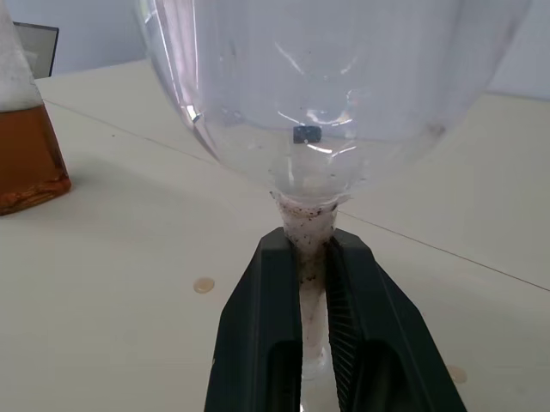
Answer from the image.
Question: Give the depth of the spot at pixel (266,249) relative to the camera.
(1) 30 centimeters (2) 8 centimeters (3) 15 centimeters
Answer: (2)

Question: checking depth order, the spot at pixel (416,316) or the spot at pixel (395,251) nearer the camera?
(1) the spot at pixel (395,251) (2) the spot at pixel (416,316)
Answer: (2)

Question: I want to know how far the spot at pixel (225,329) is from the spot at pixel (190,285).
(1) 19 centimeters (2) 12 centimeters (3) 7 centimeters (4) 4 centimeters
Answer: (2)

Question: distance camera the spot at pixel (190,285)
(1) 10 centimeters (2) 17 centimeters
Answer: (2)

